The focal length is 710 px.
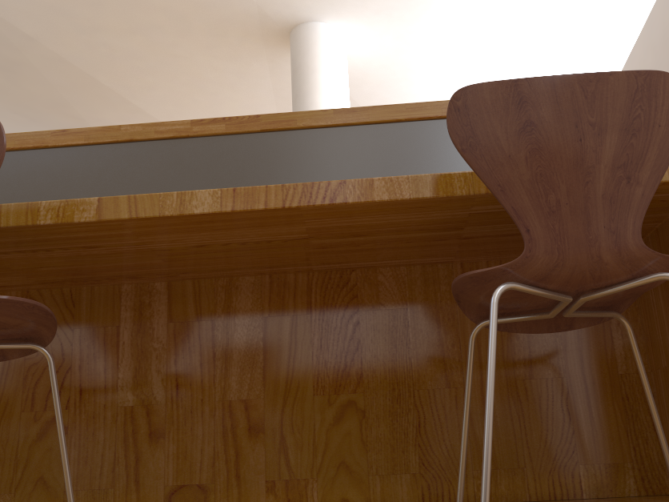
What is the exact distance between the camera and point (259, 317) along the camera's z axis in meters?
1.72

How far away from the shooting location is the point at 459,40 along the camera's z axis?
17.5 feet

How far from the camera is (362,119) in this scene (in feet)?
6.24

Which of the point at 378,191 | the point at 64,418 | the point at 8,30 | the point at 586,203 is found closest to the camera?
the point at 586,203

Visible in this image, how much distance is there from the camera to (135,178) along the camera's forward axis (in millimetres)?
1907

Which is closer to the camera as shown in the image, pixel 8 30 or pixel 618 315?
pixel 618 315

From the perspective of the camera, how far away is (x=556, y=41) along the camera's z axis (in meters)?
5.28

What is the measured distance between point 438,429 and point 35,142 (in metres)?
1.31

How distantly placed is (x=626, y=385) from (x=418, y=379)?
475 mm

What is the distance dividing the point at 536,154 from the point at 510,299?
0.83ft

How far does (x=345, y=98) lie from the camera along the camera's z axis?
17.0 feet

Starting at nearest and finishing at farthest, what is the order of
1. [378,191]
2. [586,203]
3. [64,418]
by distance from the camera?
[586,203] < [378,191] < [64,418]

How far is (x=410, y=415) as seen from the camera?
5.35 ft

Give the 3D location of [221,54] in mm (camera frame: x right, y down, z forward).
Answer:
(-919, -1597, 5788)

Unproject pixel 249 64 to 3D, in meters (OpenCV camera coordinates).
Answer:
(-0.71, -1.55, 5.91)

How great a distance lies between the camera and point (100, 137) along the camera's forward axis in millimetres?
1941

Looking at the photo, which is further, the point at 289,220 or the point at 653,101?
the point at 289,220

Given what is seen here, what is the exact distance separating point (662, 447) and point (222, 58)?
5.17m

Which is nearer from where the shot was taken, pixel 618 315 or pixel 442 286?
pixel 618 315

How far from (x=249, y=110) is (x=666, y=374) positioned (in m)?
5.63

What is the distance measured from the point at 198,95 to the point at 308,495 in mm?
5426

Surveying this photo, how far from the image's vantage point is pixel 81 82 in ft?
21.2

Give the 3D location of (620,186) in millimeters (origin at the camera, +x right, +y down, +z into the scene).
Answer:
(453, -101, 1122)
